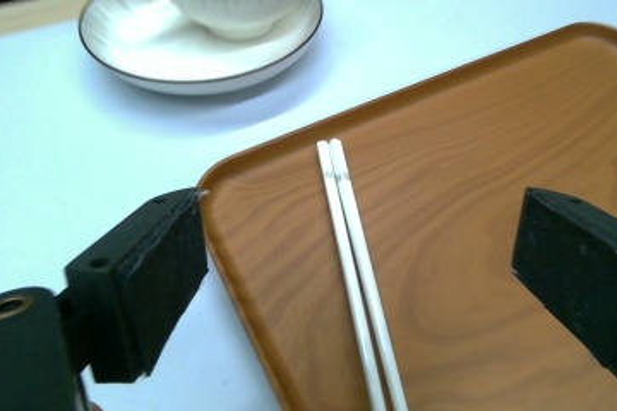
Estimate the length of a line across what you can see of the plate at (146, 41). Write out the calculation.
Physical span ≈ 15.2 cm
Edges: (86, 47), (307, 47)
Apparent span = 307 − 86 = 221 px
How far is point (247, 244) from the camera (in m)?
0.201
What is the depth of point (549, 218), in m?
0.084
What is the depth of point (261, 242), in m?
0.202
